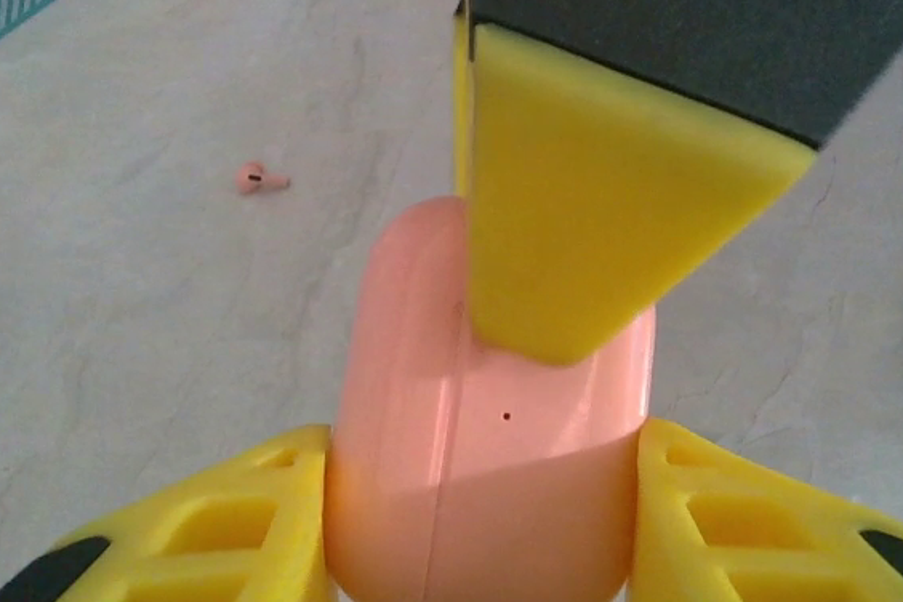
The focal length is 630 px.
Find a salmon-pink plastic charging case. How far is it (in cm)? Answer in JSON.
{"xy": [479, 495], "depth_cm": 7.7}
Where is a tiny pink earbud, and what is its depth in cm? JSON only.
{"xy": [252, 178], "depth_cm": 38.8}
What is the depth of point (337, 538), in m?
0.078
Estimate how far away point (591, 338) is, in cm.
7.5
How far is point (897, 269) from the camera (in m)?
0.366
